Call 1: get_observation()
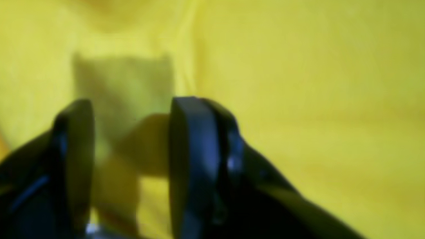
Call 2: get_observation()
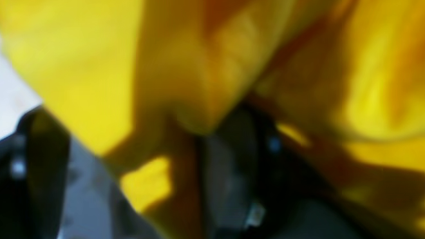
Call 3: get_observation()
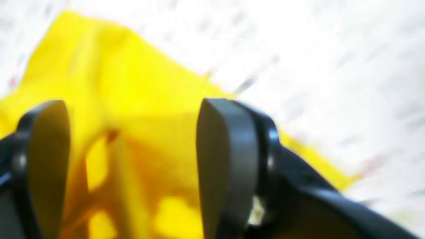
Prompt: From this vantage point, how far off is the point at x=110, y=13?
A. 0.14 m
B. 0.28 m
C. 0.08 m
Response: B

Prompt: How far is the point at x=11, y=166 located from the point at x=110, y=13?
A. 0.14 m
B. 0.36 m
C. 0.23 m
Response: C

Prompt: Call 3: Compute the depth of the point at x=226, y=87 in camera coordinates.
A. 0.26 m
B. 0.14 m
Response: A

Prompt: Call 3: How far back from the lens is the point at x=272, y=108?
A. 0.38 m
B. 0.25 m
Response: B

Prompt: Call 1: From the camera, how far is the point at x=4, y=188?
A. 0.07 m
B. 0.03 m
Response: A

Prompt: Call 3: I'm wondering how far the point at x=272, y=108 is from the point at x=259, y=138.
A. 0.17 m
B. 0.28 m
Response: A

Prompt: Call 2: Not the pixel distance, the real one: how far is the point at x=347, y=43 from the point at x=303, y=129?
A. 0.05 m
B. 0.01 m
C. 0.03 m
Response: C

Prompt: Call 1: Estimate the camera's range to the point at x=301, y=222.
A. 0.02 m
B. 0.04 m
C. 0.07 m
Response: C

